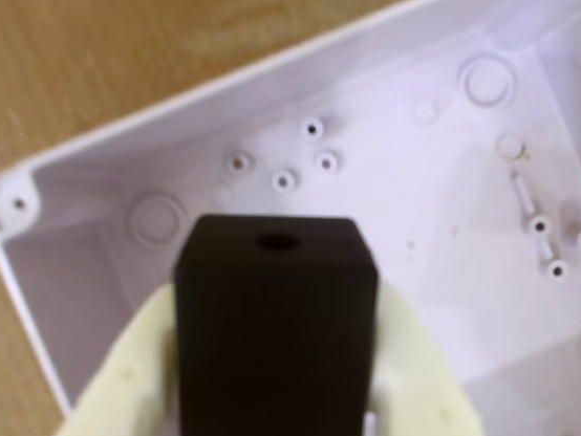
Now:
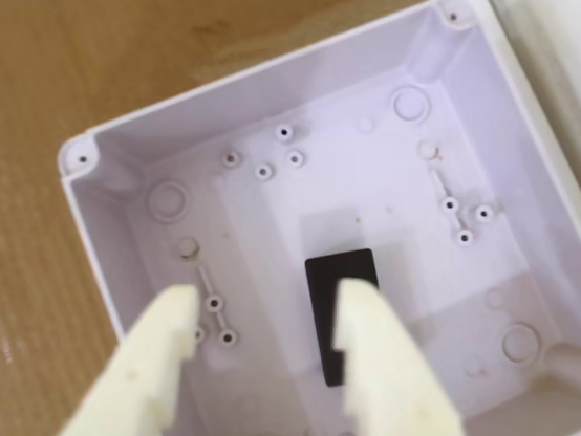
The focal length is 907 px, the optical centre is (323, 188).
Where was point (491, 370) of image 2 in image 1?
[579, 434]
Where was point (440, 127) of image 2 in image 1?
[530, 114]
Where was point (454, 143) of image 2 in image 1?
[548, 136]
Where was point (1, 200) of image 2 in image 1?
out of view
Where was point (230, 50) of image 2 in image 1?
[235, 4]
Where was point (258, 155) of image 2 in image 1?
[276, 157]
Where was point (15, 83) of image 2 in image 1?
out of view
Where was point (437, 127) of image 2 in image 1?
[525, 115]
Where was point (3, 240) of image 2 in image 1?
out of view
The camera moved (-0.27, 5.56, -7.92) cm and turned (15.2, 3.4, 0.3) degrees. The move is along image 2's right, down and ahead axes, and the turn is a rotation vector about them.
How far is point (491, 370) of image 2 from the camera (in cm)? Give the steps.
In image 1: (579, 434)
Lens distortion: small
With the camera's turn undone = (579, 434) rotated by (-15.2, -3.4, -0.3) degrees = (550, 712)
Disparity in y = 712 − 370 = 342 px
Pixels from centre = 712 − 188 = 524 px
Depth = (focal length × move down − pixels from centre × move ahead) / disparity = (907 × 5.56 − 524 × (-7.92)) / 342 = (5042.92 − (-4150.08)) / 342 = 9193 / 342 = 26.9 cm
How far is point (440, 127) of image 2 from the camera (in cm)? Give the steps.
In image 1: (530, 114)
Lens distortion: small
With the camera's turn undone = (530, 114) rotated by (-15.2, -3.4, -0.3) degrees = (476, 355)
Disparity in y = 355 − 127 = 228 px
Pixels from centre = 355 − 188 = 167 px
Depth = (focal length × move down − pixels from centre × move ahead) / disparity = (907 × 5.56 − 167 × (-7.92)) / 228 = (5042.92 − (-1322.64)) / 228 = 6365.56 / 228 = 27.9 cm
